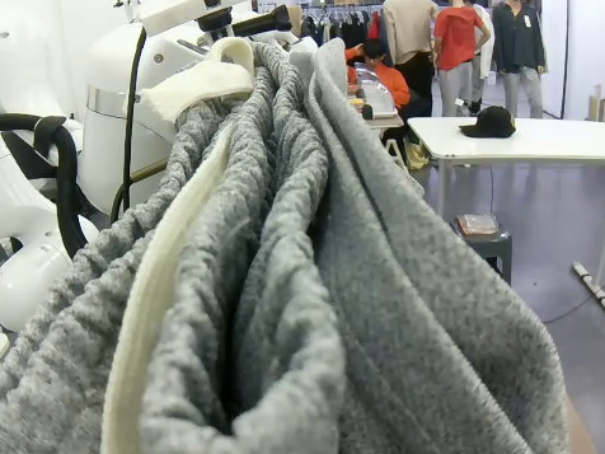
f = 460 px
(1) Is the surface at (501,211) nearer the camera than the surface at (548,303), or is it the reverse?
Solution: the surface at (548,303)
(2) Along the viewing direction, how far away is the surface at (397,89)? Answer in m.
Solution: 3.51 metres
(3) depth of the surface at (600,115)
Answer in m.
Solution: 4.05 metres
